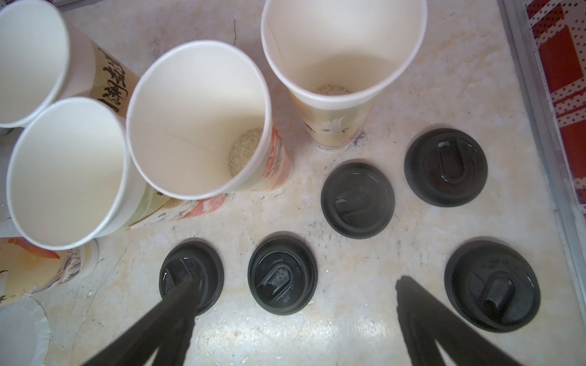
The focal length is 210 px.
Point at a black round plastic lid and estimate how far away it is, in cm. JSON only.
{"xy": [281, 267], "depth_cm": 25.3}
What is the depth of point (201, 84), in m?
0.15
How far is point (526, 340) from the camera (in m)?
0.23
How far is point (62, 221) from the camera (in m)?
0.13
